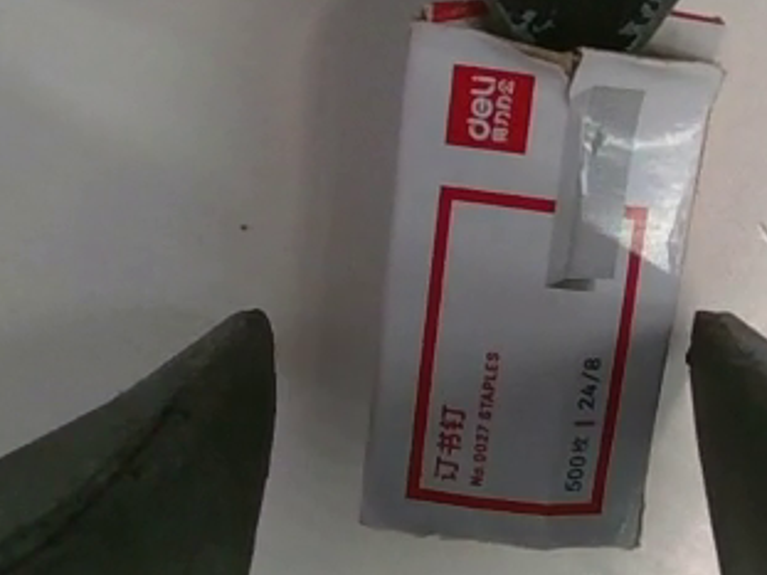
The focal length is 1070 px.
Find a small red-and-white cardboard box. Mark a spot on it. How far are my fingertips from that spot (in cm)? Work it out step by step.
Where the fingertips would meet: at (481, 338), depth ≈ 14.9 cm
Small red-and-white cardboard box: at (551, 136), depth ≈ 13.0 cm
Forward = object depth − fingertip depth = 13.0 − 14.9 = -1.9 cm
Right of the fingertips ≈ 0.9 cm
Down from the fingertips ≈ -2.7 cm
Total distance = √(forward² + right² + down²) = √((-1.9)² + 0.9² + (-2.7)²) = 3.4 cm
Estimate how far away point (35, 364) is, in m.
0.154
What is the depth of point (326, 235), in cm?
15.3
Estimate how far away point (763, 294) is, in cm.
15.6
